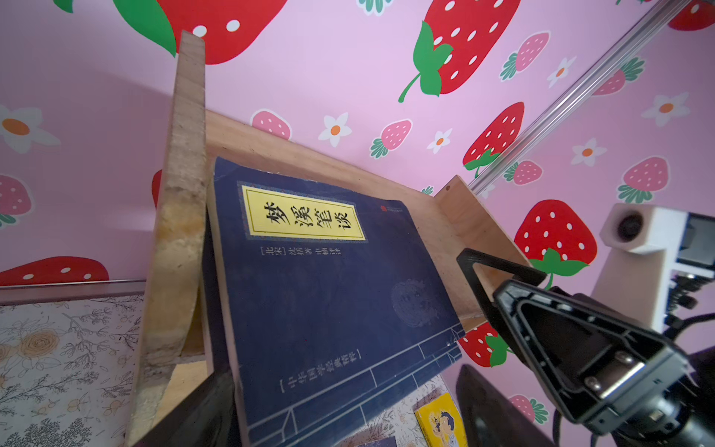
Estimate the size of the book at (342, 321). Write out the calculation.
Actual span ≈ 14.2 cm
Endpoints: (322, 183), (358, 427)
Apparent span = √((358 − 322)² + (427 − 183)²) = 247 px
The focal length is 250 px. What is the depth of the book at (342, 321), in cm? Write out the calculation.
Depth = focal length × actual span / apparent span = 250 × 14.2 / 247 = 14.4 cm
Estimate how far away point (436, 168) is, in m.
0.661
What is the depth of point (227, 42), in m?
0.296
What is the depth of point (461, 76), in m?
0.469
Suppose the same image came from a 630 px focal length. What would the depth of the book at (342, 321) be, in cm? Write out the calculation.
Depth = focal length × actual span / apparent span = 630 × 14.2 / 247 = 36.2 cm
